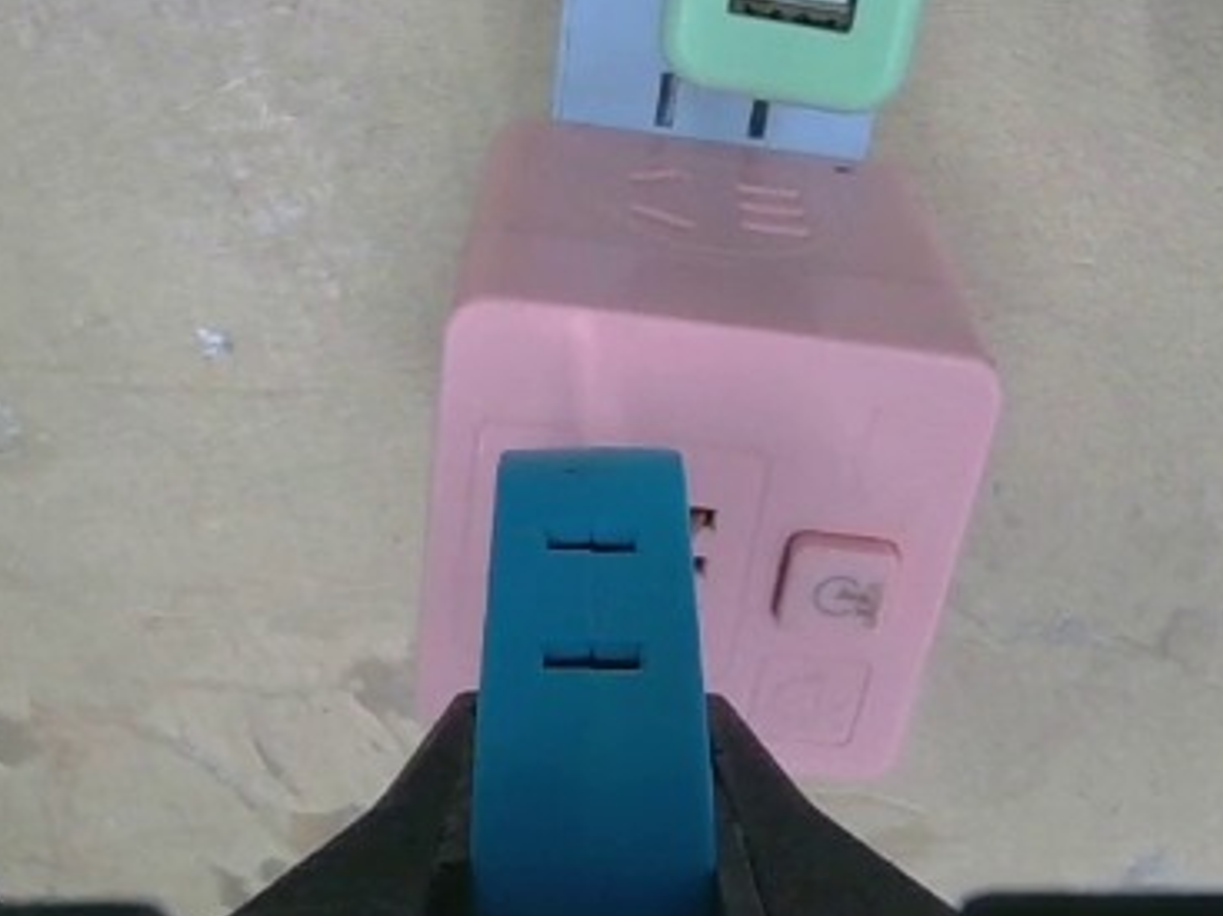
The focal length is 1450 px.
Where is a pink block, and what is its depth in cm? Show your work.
Position in the image: (711, 311)
Opposite edges: (441, 405), (977, 492)
Size in the image = √((977 - 441)² + (492 - 405)²) = 543 px
True size ≈ 5.8 cm
Depth = focal length · true size / size in the image = 1450 · 5.8 / 543 = 15.5 cm
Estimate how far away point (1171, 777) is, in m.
0.292
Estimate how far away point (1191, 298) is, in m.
0.239
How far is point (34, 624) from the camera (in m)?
0.280
